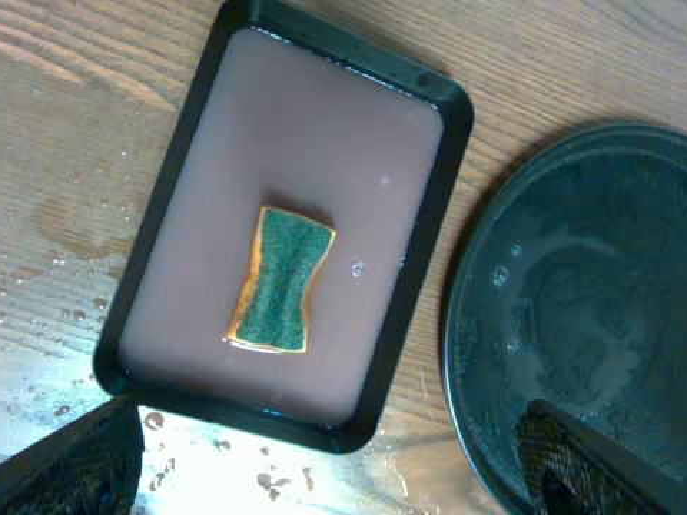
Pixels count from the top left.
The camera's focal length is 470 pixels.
In camera coordinates, the spot at (99, 83) has a depth of 305 mm.
The additional distance from the camera to the spot at (455, 67), beyond the spot at (173, 359), is 54 mm.
The depth of the spot at (162, 100) is 315 mm.
Along the camera's viewing axis, the spot at (25, 57) is 294 mm out.
The z-distance from the camera to the spot at (226, 179) is 324 mm.
In this image, the depth of the spot at (307, 469) is roughly 342 mm.
